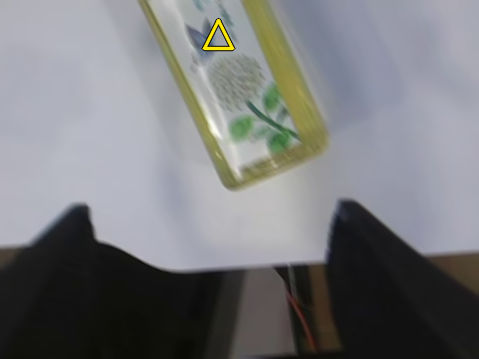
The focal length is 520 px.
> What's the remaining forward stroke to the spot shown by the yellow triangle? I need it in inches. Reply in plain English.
The approach-axis offset between the TCP and the spot shown by the yellow triangle is 5 in.
